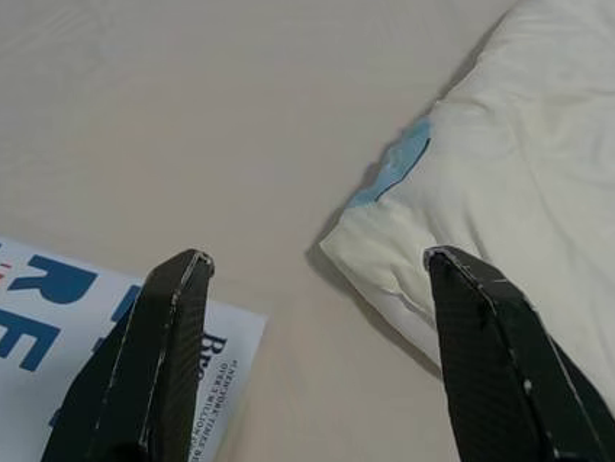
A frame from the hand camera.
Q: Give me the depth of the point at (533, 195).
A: 29.6cm
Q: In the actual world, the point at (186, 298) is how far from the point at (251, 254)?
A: 24.2cm
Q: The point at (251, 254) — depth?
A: 33.1cm
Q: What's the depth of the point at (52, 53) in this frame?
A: 40.0cm
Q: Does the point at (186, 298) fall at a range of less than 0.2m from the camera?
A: yes
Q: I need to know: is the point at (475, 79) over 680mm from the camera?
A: no
